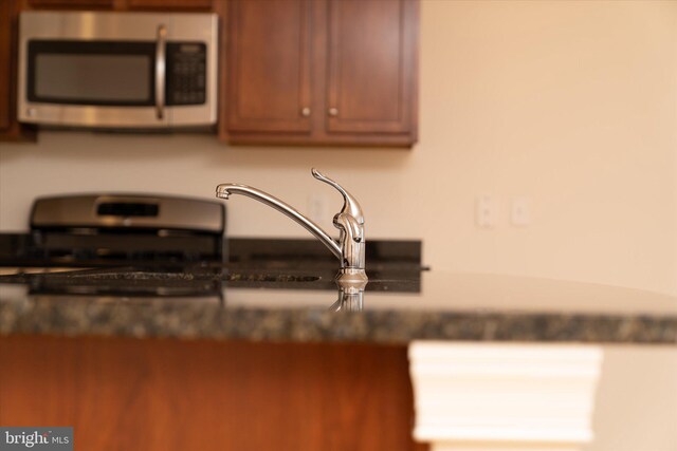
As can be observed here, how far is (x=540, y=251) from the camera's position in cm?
295

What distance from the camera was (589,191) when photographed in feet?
9.71

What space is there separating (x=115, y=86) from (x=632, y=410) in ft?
7.78

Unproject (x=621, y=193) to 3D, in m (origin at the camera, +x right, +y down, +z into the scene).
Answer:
(1.16, -0.13, 2.96)

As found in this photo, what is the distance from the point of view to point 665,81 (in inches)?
117

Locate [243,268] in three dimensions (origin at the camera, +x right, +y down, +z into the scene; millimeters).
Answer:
(-275, 126, 2104)

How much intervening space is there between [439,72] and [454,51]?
0.34ft

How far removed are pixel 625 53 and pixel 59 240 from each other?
2420mm

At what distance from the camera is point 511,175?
295cm

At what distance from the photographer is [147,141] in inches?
117

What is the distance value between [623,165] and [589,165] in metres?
0.14

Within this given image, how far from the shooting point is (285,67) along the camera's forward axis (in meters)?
2.65

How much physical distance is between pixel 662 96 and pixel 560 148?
1.56ft

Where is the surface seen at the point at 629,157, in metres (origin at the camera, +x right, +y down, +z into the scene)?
(1.19, -0.28, 2.96)

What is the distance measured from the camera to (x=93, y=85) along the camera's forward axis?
2680mm

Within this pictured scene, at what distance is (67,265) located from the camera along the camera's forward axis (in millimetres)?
2375

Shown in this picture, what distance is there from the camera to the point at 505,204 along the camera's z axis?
2.95m

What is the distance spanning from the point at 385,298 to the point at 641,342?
0.29m
